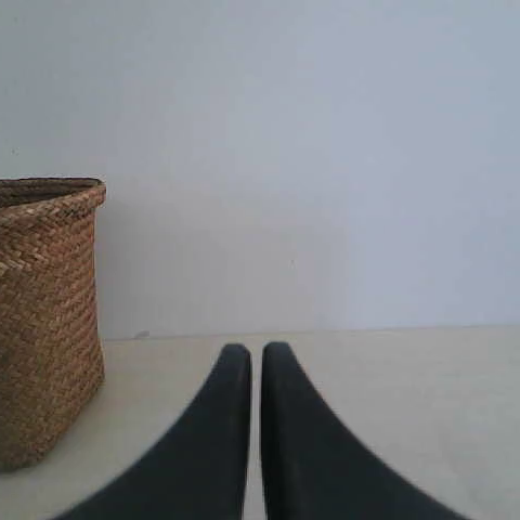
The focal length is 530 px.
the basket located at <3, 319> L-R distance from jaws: 21.3 cm to the left
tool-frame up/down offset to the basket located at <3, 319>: 15.2 cm down
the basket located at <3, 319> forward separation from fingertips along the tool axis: 30.4 cm
